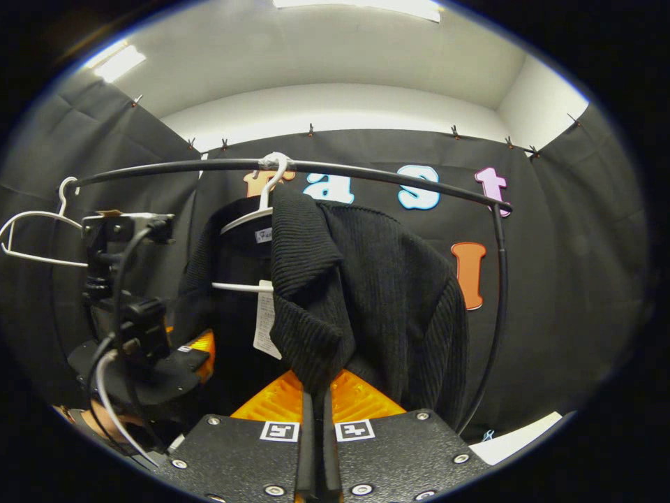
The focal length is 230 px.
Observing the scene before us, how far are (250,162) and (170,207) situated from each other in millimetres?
991

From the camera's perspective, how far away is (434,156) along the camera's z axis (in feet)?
3.092

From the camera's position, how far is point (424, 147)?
966mm

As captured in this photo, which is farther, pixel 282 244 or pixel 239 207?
pixel 239 207

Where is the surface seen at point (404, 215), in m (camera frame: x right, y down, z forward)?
(0.302, -0.175, 0.922)

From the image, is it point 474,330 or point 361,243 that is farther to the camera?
point 474,330

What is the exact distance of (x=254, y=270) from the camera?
0.263 m

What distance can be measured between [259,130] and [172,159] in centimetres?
66.8

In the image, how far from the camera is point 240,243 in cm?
27.3

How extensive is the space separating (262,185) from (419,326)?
111.4 cm

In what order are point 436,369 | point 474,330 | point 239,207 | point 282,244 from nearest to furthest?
point 436,369 → point 282,244 → point 239,207 → point 474,330

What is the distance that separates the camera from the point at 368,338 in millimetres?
151

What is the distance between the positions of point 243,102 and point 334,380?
7.570 ft

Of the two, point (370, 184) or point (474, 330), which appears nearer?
point (474, 330)

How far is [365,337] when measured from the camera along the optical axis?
0.498 feet

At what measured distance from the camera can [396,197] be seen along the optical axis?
95.0cm

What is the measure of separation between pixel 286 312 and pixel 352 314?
0.184 feet

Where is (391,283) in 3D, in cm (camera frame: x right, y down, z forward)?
(4.2, 2.6, 15.9)

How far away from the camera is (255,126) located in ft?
4.381

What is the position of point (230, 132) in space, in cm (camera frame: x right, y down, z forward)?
(-77.4, -106.1, 135.9)

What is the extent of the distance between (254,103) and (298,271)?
82.48 inches

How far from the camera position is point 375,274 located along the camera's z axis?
0.166 m

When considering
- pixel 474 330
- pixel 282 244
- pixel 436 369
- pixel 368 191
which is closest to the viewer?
pixel 436 369
